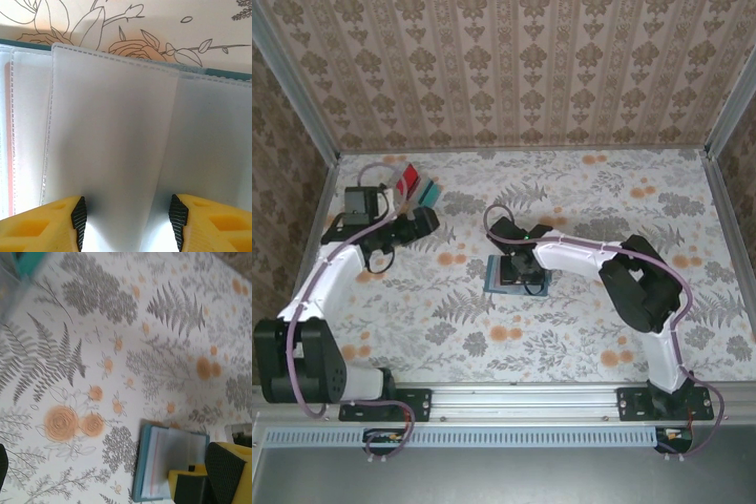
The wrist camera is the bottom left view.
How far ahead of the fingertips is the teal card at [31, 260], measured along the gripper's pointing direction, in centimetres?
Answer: 17.4 centimetres.
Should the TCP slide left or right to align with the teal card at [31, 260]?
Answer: Left.
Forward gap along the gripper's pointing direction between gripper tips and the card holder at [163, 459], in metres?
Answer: 0.146 metres.
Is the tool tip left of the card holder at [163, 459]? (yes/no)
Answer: Yes.
